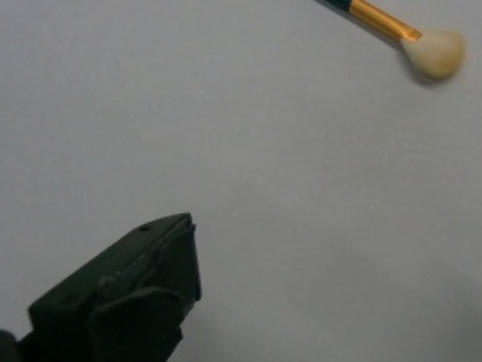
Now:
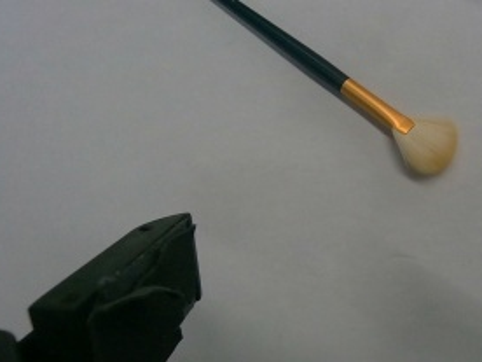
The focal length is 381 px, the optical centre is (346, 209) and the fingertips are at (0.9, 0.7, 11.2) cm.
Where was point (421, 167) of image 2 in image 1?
[431, 69]
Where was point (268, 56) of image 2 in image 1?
out of view
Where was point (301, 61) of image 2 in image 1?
out of view
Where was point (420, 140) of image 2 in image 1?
[428, 46]
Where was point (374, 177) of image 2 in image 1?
[384, 84]
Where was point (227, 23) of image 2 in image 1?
out of view
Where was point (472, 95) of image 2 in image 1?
[476, 12]
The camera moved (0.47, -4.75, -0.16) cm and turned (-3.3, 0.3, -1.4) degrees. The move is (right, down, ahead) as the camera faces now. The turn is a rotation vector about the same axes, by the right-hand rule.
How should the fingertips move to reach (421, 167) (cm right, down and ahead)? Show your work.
In image 1: (431, 69)
Lens distortion: small
Without the rotation = (431, 69) rotated by (3.3, -0.3, 1.4) degrees = (435, 46)
Parallax in y = 46 - 167 = -121 px
Pixels from centre = 46 - 209 = -163 px
Depth = (focal length · move down - pixels from centre · move ahead) / parallax = (381 · (-4.75) - (-163) · (-0.16)) / (-121) = (-1809.75 - 26.08) / (-121) = -1835.83 / (-121) = 15.2 cm
Right of the camera = (x - centre x) · depth / focal length = (421 - 346) · 15.2 / 381 = 3.0 cm
Down from the camera = (y - centre y) · depth / focal length = (167 - 209) · 15.2 / 381 = -1.7 cm
Offset = (right, down, depth) - fingertips = (3.0, -1.7, 15.2) - (0.9, 0.7, 11.2) = (2.1, -2.4, 4.0) cm
Between the fingers? no
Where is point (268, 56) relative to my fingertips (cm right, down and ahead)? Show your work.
In image 1: out of view, so can't triangulate
Estimated depth ≈ 17.8 cm
Right of the camera = (x - centre x) · depth / focal length = (268 - 346) · 17.8 / 381 = -3.6 cm
Down from the camera = (y - centre y) · depth / focal length = (56 - 209) · 17.8 / 381 = -7.1 cm
Offset = (right, down, depth) - fingertips = (-3.6, -7.1, 17.8) - (0.9, 0.7, 11.2) = (-4.5, -7.8, 6.6) cm
Between the fingers? no
